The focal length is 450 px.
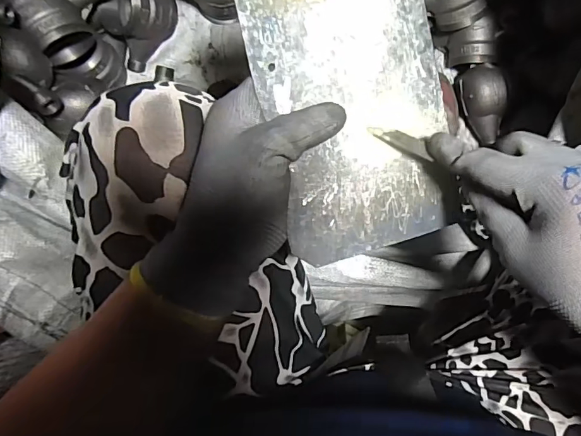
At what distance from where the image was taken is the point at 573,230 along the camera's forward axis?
186 millimetres

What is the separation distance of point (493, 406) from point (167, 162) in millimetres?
320

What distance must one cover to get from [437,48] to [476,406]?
0.512m

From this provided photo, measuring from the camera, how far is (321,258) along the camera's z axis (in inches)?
10.71

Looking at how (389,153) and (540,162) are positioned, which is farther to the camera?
(389,153)

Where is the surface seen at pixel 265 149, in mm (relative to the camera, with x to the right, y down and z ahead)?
(-10, -34, 224)

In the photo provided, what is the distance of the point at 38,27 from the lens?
1.958 ft

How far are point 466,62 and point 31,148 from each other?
1.783 ft

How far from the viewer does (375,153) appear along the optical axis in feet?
0.888

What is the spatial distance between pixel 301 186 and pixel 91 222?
12.3 cm

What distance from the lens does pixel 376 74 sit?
265mm

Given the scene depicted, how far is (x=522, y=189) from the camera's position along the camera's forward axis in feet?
0.662

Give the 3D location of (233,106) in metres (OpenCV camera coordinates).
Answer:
(-0.028, -0.061, 0.246)

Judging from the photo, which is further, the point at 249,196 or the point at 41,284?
the point at 41,284

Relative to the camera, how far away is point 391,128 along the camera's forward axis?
268 millimetres

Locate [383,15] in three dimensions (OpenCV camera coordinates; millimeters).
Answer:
(58, -125, 261)

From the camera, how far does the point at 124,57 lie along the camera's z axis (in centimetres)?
73.3

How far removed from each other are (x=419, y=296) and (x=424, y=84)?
1.120 feet

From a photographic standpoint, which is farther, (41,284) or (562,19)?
(562,19)

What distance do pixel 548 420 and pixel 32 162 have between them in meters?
0.468

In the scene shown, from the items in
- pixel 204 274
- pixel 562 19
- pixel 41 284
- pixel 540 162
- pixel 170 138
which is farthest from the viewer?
pixel 562 19

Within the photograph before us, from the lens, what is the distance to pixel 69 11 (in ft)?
2.018

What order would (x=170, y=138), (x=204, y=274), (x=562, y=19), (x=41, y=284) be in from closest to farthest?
(x=204, y=274)
(x=170, y=138)
(x=41, y=284)
(x=562, y=19)
